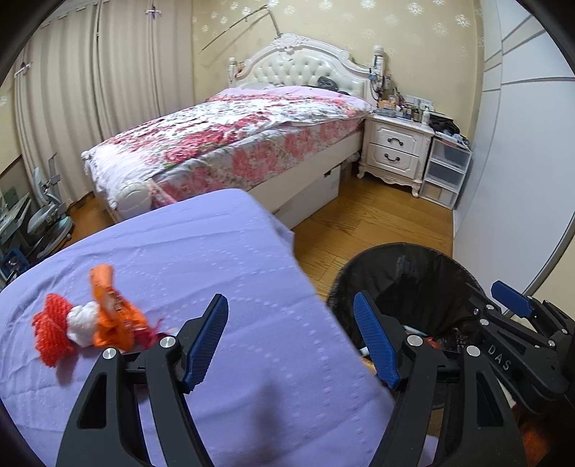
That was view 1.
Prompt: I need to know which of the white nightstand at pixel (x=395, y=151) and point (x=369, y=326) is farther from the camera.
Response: the white nightstand at pixel (x=395, y=151)

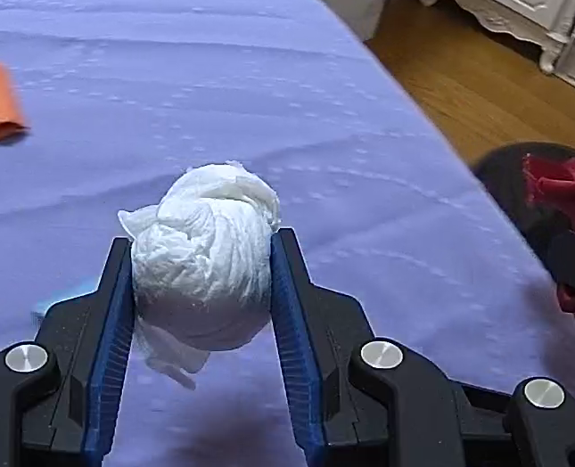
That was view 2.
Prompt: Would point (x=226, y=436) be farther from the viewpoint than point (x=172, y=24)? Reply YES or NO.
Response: NO

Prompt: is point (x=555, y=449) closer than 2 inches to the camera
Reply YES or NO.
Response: NO

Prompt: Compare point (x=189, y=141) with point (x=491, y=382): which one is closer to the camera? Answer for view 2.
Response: point (x=491, y=382)

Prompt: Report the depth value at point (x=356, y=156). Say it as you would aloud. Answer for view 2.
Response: ten inches

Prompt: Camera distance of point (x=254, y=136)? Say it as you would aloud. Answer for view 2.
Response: ten inches

